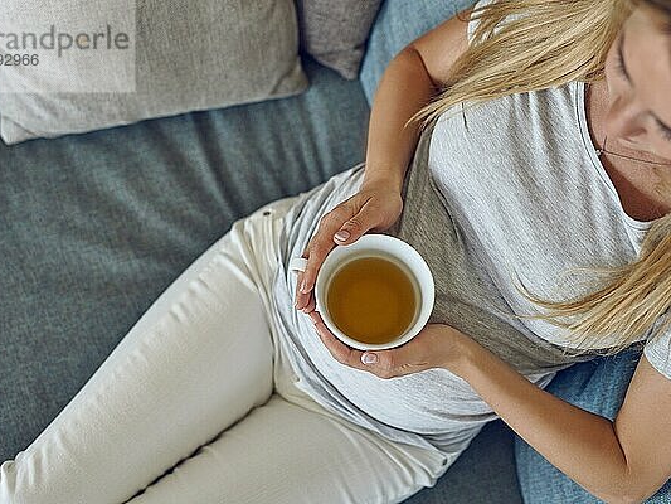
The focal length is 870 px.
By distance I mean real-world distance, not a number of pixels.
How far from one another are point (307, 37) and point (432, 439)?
619 mm

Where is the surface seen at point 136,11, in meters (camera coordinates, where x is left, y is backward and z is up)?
(0.26, -1.15, 0.32)

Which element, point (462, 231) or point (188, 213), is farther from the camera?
point (188, 213)

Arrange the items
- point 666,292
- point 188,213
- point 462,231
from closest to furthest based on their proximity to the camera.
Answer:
point 666,292 → point 462,231 → point 188,213

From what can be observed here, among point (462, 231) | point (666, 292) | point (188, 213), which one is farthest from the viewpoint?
point (188, 213)

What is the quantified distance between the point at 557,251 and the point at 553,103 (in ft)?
0.54

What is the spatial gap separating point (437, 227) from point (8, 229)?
609mm

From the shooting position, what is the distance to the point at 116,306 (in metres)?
1.22

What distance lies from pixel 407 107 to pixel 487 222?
200mm

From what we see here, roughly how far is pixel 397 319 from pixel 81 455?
42 centimetres

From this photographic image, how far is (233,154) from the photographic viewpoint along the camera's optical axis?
1.31 metres

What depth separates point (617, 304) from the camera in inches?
35.3

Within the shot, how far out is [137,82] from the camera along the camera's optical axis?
1211mm

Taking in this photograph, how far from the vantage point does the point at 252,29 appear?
4.02 ft

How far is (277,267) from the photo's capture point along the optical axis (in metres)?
1.11

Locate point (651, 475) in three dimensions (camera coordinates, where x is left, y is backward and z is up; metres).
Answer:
(-0.34, -0.94, -0.24)

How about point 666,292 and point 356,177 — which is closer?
point 666,292

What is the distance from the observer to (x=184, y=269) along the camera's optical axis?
4.13 ft

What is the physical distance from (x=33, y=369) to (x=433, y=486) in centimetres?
56

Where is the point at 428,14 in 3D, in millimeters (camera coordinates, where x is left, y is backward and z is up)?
(-128, -1202, 326)

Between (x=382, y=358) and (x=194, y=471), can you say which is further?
(x=194, y=471)

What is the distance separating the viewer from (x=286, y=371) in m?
1.14

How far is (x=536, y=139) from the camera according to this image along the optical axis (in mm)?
956
